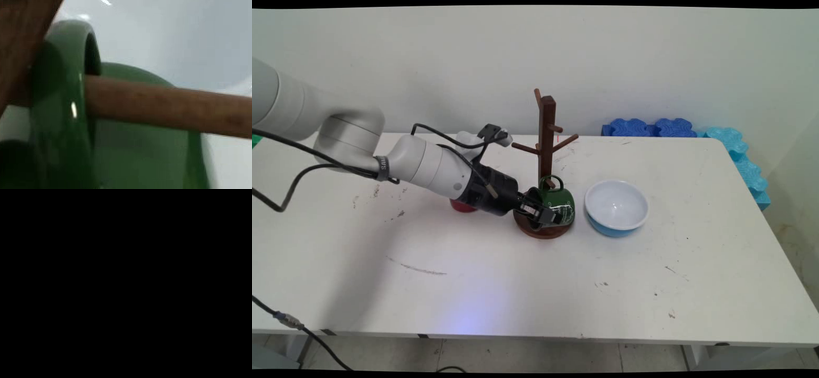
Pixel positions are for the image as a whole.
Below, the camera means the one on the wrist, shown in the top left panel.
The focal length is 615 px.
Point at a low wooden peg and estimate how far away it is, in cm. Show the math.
Pixel: (189, 110)
Endpoints: (176, 128), (181, 89)
Span in the image = √((181 − 176)² + (128 − 89)²) = 39 px
True span ≈ 1.0 cm
Depth = focal length × true span ÷ span in the image = 615 × 1.0 ÷ 39 = 15.8 cm
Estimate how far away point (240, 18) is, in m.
0.346
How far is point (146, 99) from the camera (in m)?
0.161
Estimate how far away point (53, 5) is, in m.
0.132
